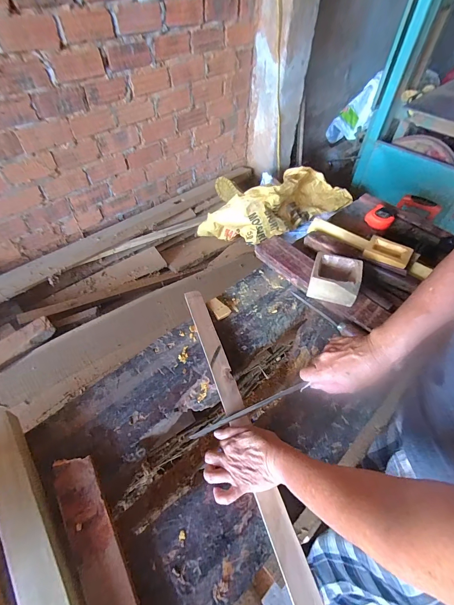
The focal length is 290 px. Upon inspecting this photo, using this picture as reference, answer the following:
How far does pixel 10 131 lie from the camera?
1009 mm

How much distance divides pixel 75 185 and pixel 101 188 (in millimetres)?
109

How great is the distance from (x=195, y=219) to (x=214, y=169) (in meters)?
0.409

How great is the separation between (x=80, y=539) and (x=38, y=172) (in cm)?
120.9

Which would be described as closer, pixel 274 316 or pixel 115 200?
pixel 274 316

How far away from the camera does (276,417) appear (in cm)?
51.2

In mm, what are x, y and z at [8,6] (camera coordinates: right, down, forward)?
(-619, -838, 865)

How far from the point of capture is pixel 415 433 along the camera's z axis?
1.125ft

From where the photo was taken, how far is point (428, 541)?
0.181 meters

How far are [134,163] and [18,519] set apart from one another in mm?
1342

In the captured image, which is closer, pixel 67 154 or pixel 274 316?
pixel 274 316

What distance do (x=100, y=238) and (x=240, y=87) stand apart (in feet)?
3.360

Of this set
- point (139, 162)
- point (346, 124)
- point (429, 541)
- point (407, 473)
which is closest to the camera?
point (429, 541)

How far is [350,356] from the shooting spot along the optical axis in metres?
0.399

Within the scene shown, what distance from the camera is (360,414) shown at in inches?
20.31

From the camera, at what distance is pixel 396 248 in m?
0.681

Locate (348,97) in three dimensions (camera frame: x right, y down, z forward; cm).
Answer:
(87.5, -148.0, 214.5)

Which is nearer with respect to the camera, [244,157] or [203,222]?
[203,222]

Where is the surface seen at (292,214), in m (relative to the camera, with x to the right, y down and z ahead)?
(0.323, -0.436, 1.457)

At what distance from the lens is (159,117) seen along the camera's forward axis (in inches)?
51.58

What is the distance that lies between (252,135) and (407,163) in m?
0.873

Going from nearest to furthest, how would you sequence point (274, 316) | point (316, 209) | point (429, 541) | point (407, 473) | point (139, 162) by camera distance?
point (429, 541)
point (407, 473)
point (274, 316)
point (139, 162)
point (316, 209)

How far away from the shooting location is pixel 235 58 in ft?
4.493
